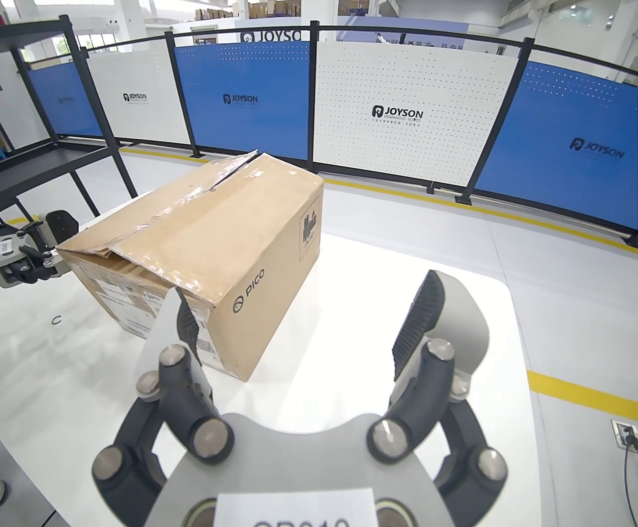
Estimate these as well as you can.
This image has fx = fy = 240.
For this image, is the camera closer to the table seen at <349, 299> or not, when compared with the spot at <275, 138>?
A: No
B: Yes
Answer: B
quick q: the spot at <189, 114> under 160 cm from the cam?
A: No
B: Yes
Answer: A
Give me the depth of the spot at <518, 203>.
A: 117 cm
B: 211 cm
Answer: B
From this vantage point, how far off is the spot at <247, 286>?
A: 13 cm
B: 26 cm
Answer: B
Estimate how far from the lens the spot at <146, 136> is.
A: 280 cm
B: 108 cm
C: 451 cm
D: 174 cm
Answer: A
